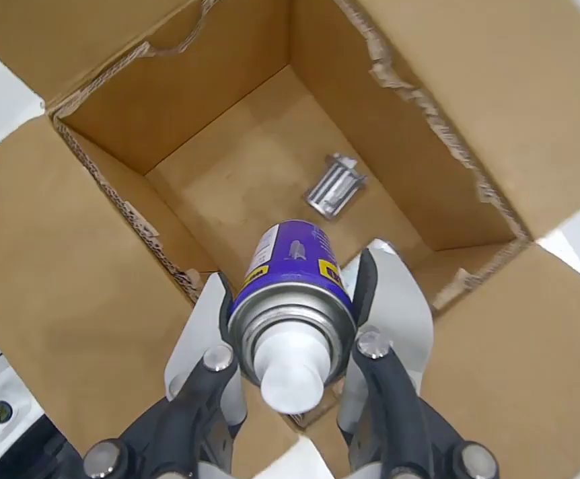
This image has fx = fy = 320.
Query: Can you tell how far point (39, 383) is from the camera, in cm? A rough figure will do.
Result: about 21 cm
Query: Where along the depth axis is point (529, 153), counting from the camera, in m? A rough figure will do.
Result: about 0.23 m
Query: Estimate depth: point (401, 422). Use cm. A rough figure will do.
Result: about 7 cm
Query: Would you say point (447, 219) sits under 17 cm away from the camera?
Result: no
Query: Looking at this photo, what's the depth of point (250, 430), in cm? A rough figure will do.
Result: about 22 cm
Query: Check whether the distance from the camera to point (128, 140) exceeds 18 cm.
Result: yes
